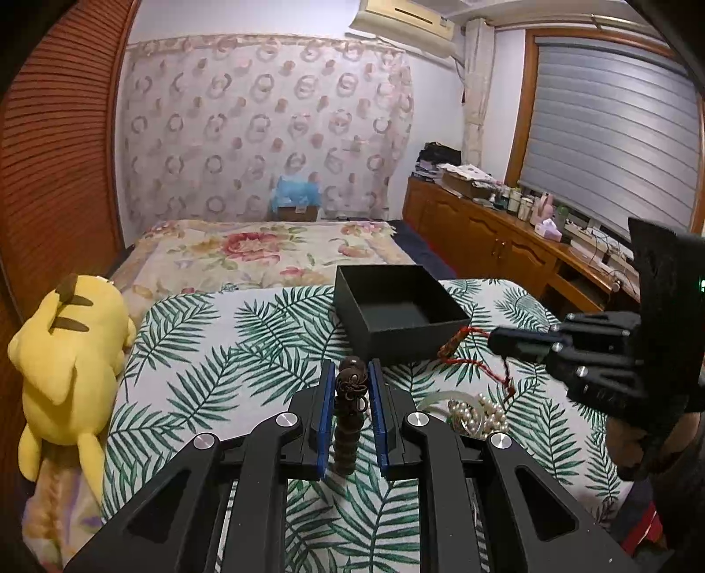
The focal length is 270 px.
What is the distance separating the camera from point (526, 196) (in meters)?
1.536

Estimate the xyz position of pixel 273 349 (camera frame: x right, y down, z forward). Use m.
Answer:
(-0.088, 0.054, 0.288)

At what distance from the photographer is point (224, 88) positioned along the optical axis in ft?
4.318

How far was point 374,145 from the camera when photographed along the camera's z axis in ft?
6.316

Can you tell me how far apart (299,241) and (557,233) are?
1.408 meters

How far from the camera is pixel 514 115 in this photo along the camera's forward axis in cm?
144.7

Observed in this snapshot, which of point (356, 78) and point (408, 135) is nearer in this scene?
point (356, 78)

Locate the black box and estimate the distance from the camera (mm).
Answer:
(396, 312), 374 mm

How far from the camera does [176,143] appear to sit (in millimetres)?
1402

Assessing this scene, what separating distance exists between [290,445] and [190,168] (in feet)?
7.050

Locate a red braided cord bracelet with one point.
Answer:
(458, 347)

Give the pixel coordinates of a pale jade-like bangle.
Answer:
(472, 410)

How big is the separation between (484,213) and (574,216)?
2.230 feet

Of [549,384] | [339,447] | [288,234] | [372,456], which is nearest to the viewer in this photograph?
[339,447]

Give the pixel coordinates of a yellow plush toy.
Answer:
(70, 347)

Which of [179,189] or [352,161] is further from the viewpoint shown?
[352,161]

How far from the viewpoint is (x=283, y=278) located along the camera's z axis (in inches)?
36.07

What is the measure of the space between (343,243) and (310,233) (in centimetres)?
17.5

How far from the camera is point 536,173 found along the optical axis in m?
1.494

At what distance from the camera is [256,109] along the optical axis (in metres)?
1.507

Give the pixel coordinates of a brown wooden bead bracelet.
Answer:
(348, 410)

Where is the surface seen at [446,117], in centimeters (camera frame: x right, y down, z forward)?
(83.8, -164.8, 192.4)
